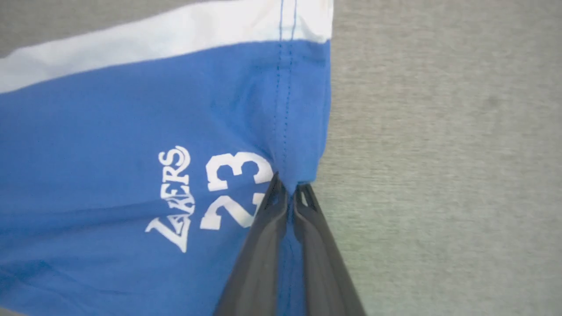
Q: In this picture, how far from the camera is the garment at 131,132, in centimeters? Digits only.
A: 9.9
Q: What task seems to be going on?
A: Gripping and handling a garment
Q: Depth of point 492,223 from the viewer, in centimeters? Digits only.
A: 10.7
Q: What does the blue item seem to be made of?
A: It seems to be made of fabric.
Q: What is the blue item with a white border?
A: A Lakers garment
Q: If you stretched a string from point 488,197 straight to the garment at 131,132, how long would it be, in centimeters? Digits only.
A: 17.7
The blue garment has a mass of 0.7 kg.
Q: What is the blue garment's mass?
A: 0.7 kg
